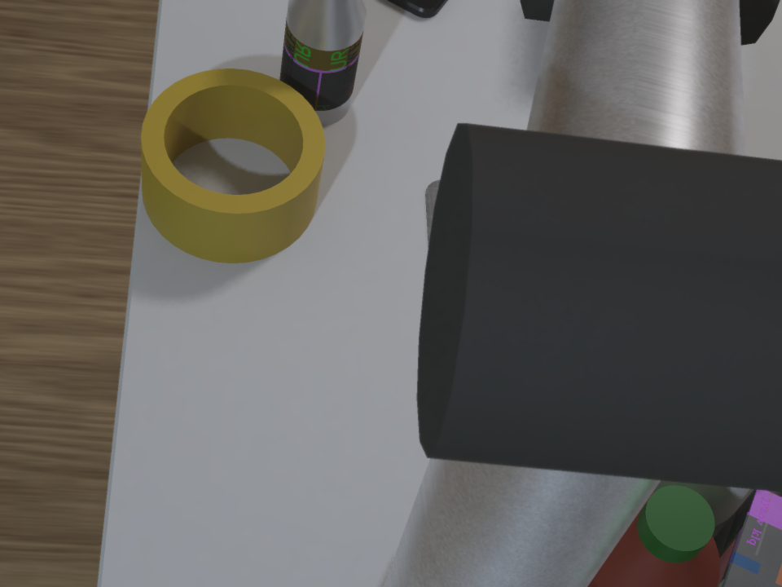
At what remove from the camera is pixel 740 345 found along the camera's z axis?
25.8cm

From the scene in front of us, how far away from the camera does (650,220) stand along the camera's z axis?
0.261 metres

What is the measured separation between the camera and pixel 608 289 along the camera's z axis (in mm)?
256

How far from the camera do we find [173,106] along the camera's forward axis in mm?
808

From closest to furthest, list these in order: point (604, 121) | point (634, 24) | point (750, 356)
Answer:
point (750, 356) → point (604, 121) → point (634, 24)

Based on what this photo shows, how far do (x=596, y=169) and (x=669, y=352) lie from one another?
3.6 cm

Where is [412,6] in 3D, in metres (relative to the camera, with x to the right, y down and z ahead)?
(0.014, -0.182, 0.928)

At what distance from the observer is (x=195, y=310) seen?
79.6cm

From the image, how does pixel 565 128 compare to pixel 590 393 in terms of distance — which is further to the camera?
pixel 565 128

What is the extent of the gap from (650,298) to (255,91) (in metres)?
0.591

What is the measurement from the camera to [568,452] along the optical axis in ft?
0.888

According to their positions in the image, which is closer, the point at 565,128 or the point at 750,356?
the point at 750,356

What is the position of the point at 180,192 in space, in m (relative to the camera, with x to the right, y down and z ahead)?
(-0.112, -0.053, 0.777)

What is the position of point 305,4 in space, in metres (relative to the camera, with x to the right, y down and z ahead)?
(-0.047, -0.158, 0.803)

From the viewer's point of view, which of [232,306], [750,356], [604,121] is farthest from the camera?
[232,306]

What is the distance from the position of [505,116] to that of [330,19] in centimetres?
14.8

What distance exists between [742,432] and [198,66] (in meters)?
0.667

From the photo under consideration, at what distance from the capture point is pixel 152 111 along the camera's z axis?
2.637ft

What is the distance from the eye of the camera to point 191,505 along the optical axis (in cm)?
73.5

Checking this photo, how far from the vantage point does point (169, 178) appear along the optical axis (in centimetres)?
78.1

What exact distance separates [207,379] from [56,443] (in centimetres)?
87.9

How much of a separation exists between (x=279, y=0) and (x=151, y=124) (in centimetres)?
16.8

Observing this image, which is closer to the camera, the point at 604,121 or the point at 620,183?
the point at 620,183
